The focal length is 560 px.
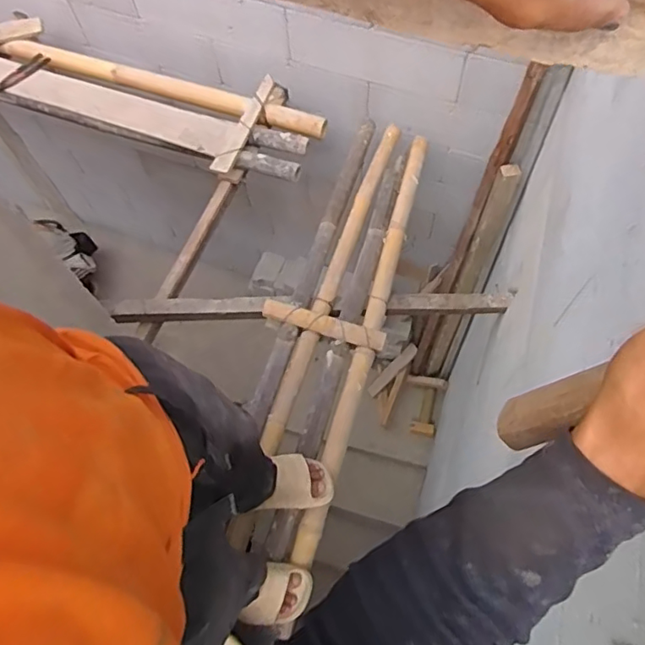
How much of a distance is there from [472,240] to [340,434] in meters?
1.207

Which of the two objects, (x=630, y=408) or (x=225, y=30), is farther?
(x=225, y=30)

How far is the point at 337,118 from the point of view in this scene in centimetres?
219.3

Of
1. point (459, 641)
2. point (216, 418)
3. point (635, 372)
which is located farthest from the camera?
point (216, 418)

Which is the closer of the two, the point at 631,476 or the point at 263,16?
the point at 631,476

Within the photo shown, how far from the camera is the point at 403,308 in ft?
5.693

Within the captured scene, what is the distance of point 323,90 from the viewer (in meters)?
2.083

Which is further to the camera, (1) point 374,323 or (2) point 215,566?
(1) point 374,323

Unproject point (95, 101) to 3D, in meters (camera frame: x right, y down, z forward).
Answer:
(-0.859, -0.844, 2.137)

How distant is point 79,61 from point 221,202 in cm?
86.4

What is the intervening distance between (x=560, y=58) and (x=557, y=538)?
0.805 feet

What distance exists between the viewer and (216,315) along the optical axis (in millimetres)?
1713

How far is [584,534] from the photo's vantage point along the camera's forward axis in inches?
10.06

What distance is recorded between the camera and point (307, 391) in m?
1.564

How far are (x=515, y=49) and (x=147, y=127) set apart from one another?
6.638 feet

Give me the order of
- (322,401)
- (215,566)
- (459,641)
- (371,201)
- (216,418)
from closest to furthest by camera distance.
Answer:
1. (459,641)
2. (215,566)
3. (216,418)
4. (322,401)
5. (371,201)

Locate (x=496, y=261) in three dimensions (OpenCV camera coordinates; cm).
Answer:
(69.6, -24.3, 216.4)

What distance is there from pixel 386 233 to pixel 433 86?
547 mm

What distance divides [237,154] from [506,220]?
3.367 feet

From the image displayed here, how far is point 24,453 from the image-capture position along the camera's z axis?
0.255 m

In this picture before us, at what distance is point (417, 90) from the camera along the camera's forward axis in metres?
1.894

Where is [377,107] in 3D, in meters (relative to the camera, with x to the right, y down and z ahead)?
(0.208, -0.806, 2.041)

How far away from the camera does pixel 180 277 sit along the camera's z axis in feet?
6.081
